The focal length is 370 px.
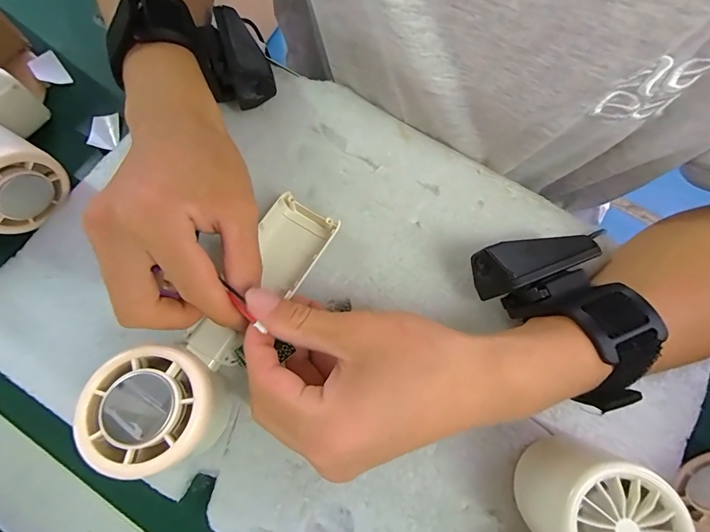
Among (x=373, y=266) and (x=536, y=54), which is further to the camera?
(x=373, y=266)

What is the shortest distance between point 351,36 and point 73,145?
207 mm

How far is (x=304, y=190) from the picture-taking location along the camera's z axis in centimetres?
25.4

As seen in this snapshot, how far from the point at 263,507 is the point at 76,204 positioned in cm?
22.4

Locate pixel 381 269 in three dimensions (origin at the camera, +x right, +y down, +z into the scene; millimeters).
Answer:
(18, 2, 239)

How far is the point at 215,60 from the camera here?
23.7 cm

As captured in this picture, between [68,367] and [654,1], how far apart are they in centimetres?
33.3

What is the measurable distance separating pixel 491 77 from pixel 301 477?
245mm

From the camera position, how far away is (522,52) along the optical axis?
178 millimetres

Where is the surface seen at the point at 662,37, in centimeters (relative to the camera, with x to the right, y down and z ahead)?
(12.2, -9.1, 14.4)

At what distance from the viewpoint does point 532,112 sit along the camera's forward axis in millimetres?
204

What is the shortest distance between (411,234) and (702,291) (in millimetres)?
152

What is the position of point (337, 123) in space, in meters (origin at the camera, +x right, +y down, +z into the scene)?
(-0.013, -0.104, 0.265)

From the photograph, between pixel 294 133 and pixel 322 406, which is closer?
pixel 322 406

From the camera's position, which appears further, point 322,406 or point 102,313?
point 102,313

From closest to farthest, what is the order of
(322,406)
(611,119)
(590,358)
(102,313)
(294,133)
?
(322,406), (590,358), (611,119), (102,313), (294,133)

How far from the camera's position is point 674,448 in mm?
212

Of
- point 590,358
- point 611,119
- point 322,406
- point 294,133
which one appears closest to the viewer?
point 322,406

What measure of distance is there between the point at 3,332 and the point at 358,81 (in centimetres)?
27.7

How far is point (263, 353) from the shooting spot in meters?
0.166

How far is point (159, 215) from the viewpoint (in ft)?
0.500

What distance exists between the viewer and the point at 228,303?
0.583 feet

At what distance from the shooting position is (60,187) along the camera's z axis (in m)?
0.240
